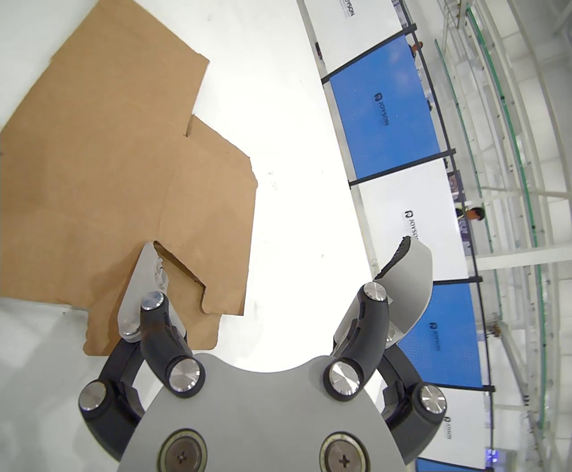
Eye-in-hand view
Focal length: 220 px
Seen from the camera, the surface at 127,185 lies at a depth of 0.130 metres.
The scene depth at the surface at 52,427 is 0.088 metres.
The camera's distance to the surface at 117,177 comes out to 0.127 metres.
